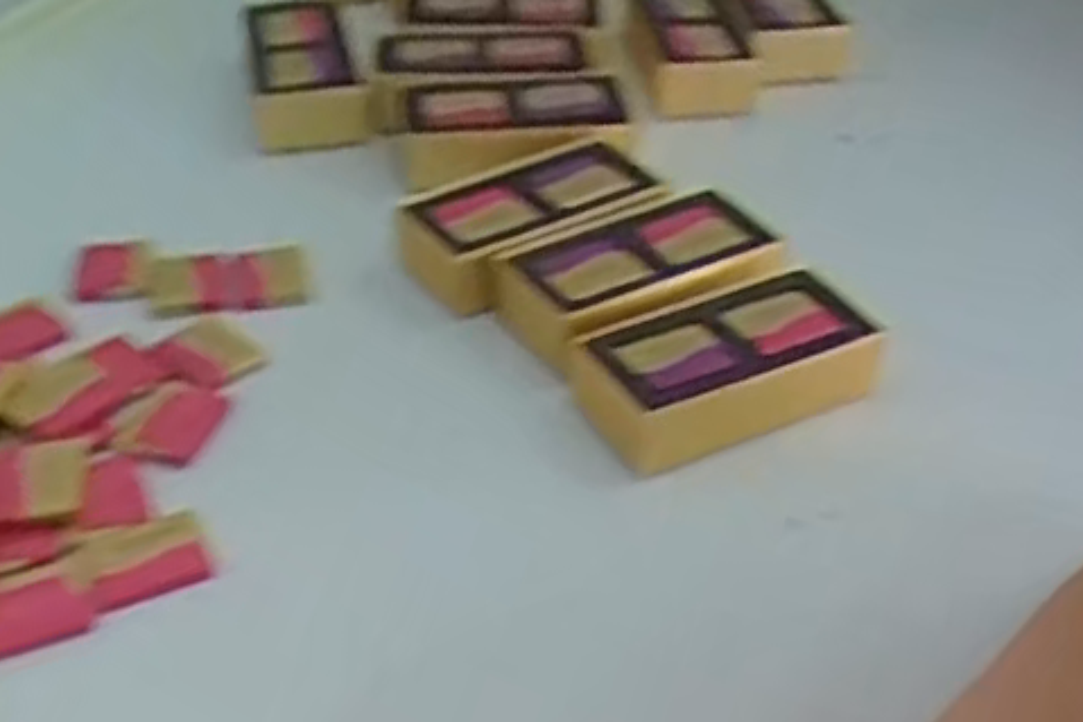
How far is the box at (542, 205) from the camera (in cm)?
57.3
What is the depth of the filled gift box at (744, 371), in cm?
50.3
